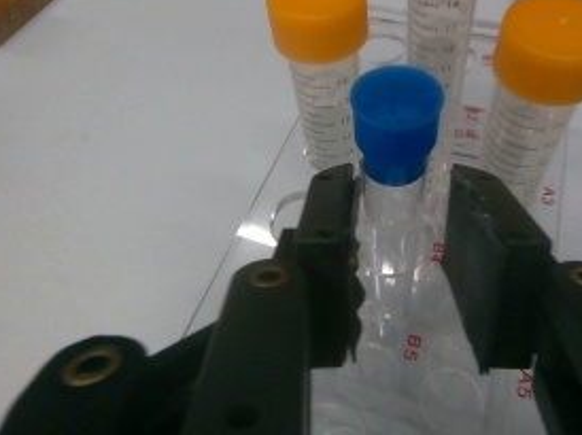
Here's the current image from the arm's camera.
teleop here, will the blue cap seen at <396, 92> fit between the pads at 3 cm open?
Yes
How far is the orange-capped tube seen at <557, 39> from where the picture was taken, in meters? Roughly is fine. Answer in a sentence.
From where the picture was taken, the orange-capped tube seen at <557, 39> is about 0.08 m away.
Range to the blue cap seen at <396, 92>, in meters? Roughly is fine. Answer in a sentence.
Measured from the camera, the blue cap seen at <396, 92> is 0.07 m away.
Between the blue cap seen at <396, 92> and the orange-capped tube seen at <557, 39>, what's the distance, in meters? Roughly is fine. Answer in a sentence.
The blue cap seen at <396, 92> and the orange-capped tube seen at <557, 39> sit about 0.03 m from each other.
